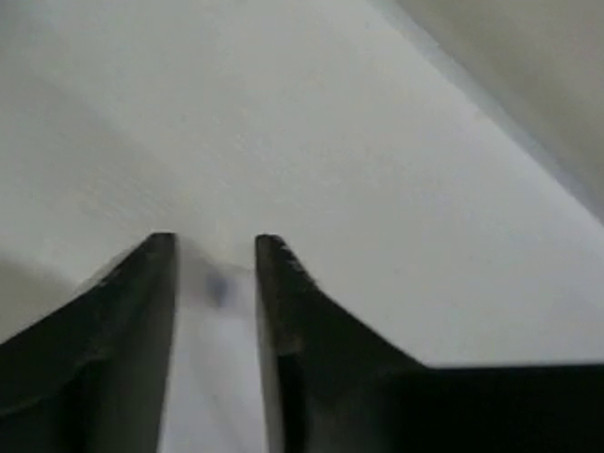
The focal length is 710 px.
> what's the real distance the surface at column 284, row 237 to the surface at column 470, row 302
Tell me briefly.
Around 12.9 cm, point to point.
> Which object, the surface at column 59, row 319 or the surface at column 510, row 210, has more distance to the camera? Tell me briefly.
Probably the surface at column 510, row 210.
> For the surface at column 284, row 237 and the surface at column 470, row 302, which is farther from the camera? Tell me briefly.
The more distant is the surface at column 470, row 302.
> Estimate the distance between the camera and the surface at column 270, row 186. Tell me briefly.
Approximately 31.7 cm.
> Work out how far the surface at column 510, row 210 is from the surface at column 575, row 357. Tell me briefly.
Looks like 10.0 cm.
